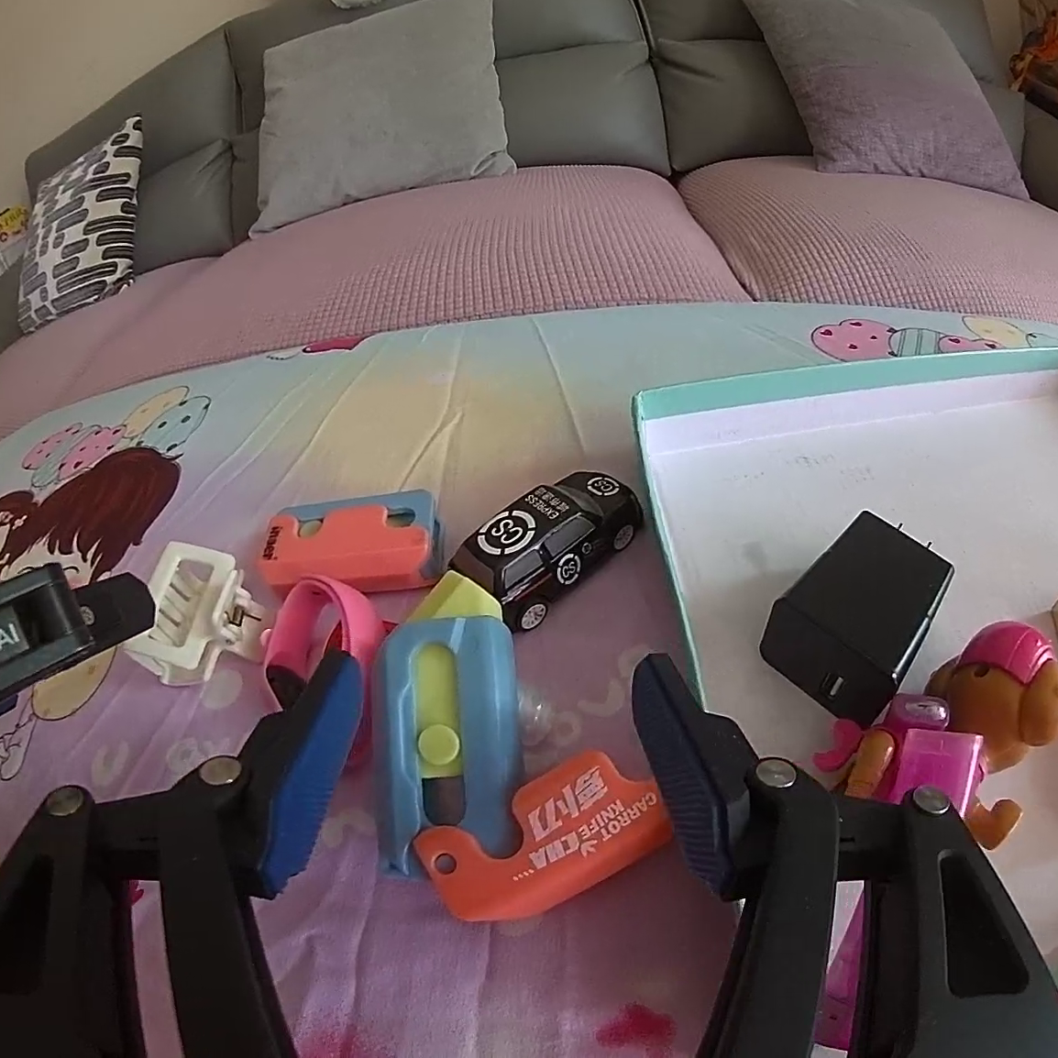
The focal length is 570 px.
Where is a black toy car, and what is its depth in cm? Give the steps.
Position in the image: (550, 545)
Endpoints: (514, 501), (583, 578)
Size in pixels = √((583 − 514)² + (578 − 501)²) = 103 px
Actual size ≈ 3.4 cm
Depth = focal length × actual size / size in pixels = 570 × 3.4 / 103 = 18.8 cm
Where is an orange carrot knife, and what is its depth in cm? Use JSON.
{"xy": [545, 838], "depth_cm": 11.4}
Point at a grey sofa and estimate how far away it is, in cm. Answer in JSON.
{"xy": [573, 50], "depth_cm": 68.4}
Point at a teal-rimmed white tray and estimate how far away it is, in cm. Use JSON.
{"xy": [848, 453], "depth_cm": 19.7}
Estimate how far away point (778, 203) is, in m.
0.466
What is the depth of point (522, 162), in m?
0.732
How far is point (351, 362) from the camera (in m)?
0.333
